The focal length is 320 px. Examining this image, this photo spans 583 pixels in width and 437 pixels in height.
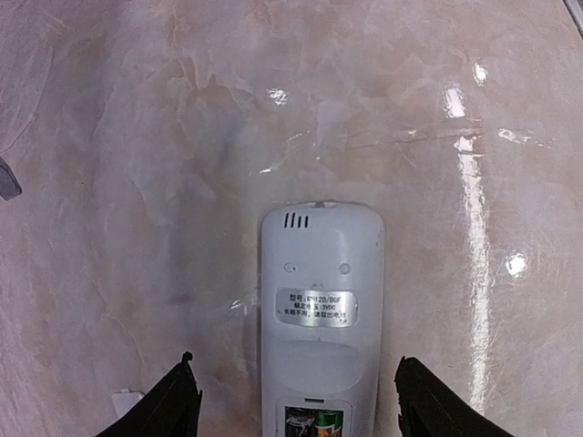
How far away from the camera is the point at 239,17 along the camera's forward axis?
5.66 inches

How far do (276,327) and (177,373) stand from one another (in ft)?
0.126

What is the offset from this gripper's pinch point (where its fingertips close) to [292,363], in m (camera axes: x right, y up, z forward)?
(-0.001, 0.000, 0.011)

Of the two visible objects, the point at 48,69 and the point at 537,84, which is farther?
the point at 48,69

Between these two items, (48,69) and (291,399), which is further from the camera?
(48,69)

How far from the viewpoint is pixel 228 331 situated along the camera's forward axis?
132 millimetres

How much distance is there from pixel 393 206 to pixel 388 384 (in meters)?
0.073

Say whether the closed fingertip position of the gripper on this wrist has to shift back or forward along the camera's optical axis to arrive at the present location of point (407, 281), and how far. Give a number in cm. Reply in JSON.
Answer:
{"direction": "forward", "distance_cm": 2.4}

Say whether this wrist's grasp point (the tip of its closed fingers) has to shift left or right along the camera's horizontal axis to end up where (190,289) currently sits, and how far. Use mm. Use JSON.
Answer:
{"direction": "left", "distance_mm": 47}

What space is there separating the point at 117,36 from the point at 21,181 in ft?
0.403

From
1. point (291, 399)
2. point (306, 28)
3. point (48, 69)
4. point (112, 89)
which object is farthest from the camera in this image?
point (48, 69)

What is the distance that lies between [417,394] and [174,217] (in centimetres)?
12.1

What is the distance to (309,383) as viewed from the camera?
104mm

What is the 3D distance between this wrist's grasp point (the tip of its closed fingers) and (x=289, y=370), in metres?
0.012

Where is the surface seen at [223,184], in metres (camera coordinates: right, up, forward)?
(-0.030, 0.015, 0.137)

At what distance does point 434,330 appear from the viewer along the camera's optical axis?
0.115 metres

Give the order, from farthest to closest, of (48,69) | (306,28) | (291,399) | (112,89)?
(48,69), (112,89), (306,28), (291,399)

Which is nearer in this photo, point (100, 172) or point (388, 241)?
point (388, 241)

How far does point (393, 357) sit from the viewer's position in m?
0.117

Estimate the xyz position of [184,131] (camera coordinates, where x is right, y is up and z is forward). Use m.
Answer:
(-0.052, 0.042, 0.144)

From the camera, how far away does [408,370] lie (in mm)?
85

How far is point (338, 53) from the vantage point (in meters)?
0.131

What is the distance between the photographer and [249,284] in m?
0.132

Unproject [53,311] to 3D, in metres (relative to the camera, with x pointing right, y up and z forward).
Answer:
(-0.150, -0.058, 0.157)

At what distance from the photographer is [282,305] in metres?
0.108

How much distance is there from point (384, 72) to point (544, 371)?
0.153 metres

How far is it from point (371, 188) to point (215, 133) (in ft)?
0.240
